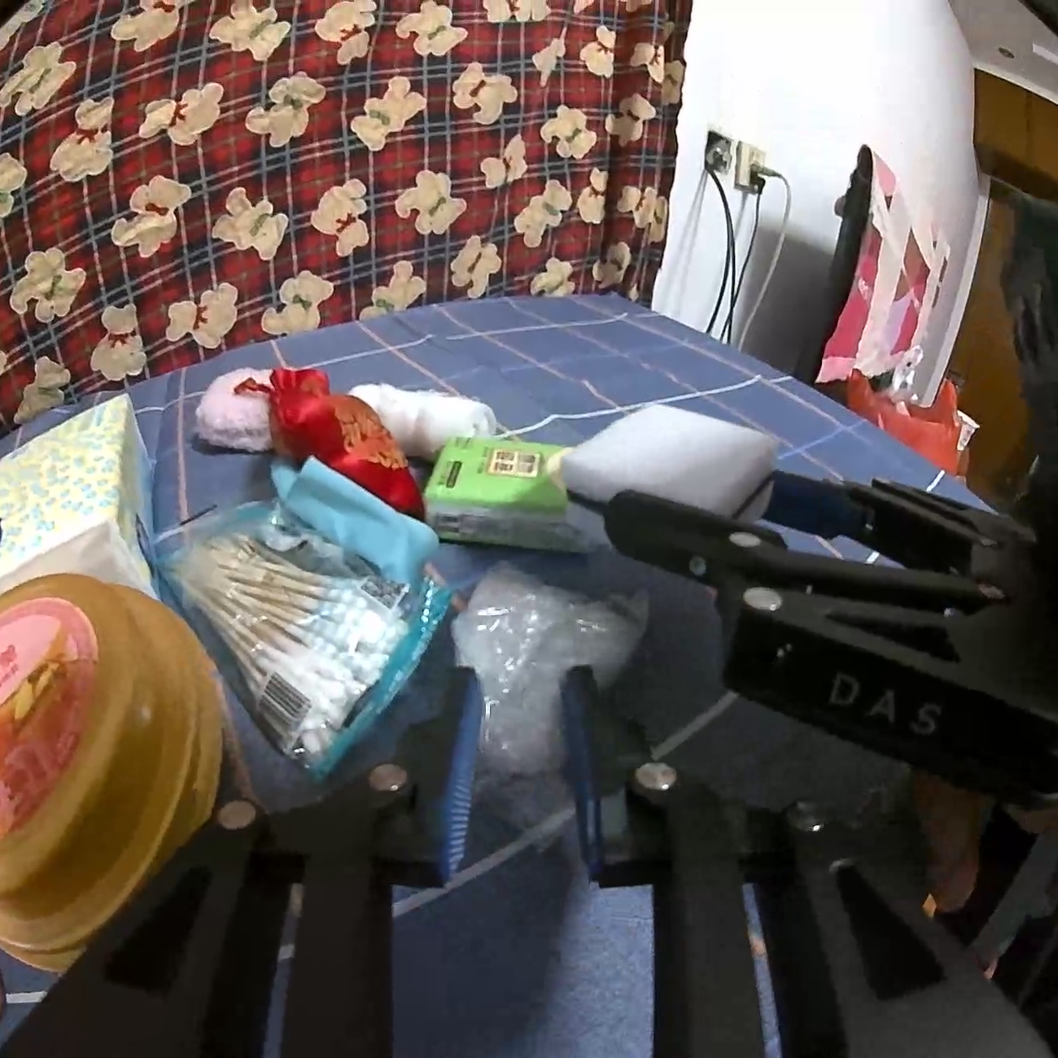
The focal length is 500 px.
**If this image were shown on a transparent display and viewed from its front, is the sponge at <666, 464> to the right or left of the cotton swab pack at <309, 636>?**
right

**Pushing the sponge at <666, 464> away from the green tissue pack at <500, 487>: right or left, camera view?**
right

